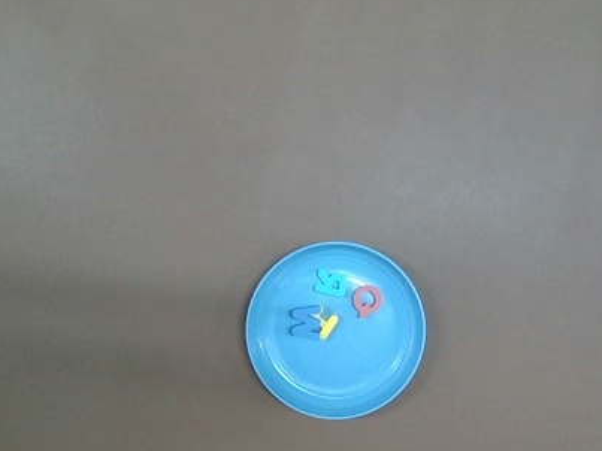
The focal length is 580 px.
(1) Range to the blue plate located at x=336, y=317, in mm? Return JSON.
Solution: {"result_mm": 651}
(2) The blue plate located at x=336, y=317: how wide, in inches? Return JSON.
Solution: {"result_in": 7.7}
